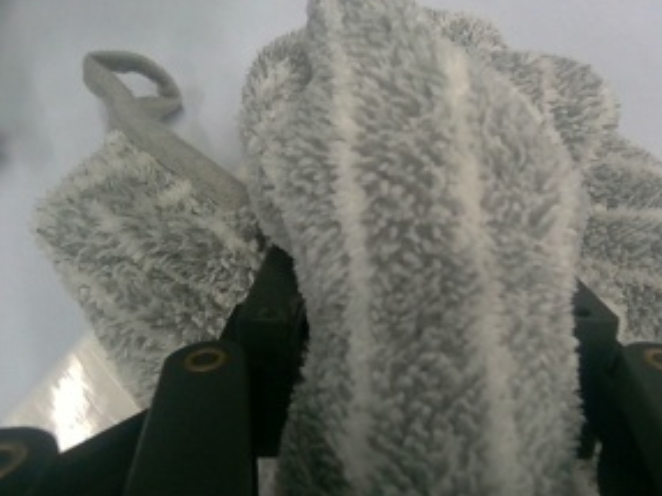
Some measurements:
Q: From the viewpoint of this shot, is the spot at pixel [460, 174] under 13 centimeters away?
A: Yes
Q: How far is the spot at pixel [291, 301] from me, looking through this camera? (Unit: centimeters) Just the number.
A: 8.0
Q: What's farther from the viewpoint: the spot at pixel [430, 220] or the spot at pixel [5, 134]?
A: spot at pixel [5, 134]
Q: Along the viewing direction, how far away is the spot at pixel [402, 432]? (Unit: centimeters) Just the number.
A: 6.3
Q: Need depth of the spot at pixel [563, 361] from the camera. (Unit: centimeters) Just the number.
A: 6.8
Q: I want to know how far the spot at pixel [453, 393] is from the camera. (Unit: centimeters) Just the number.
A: 6.3
